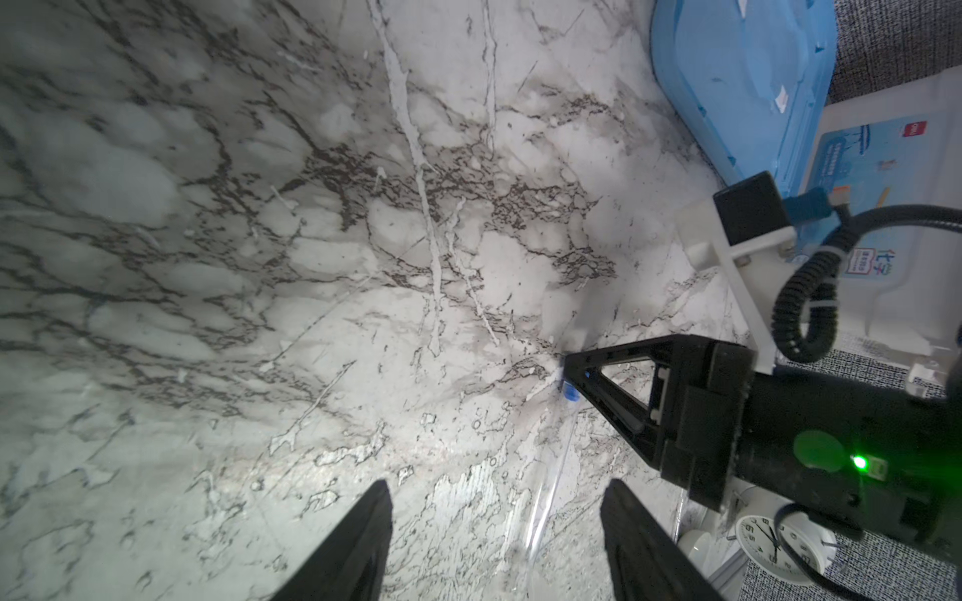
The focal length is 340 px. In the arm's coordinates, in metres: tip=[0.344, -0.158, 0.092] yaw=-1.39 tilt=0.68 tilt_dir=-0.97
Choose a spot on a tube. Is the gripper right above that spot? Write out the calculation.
Tube: pixel (551, 479)
Going straight down, the gripper lands at: (384, 390)
Error right in the picture: about 0.117 m
Error up in the picture: about -0.099 m
Picture right, in the arm's axes = (cos(yaw), sin(yaw)) = (cos(-1.39), sin(-1.39)) = (0.180, -0.984)
Picture up, in the arm's axes = (-sin(yaw), cos(yaw)) = (0.984, 0.180)
Move = error right * picture right + error up * picture up = 0.117 * (0.180, -0.984) + (-0.099) * (0.984, 0.180) = (-0.076, -0.133) m
New position = tip + move = (0.344, -0.158) + (-0.076, -0.133) = (0.268, -0.291) m
Distance to move = sqrt((-0.076)^2 + (-0.133)^2) = 0.153 m
Lined up (within 0.02 m)? 0.153 >= 0.02, so no
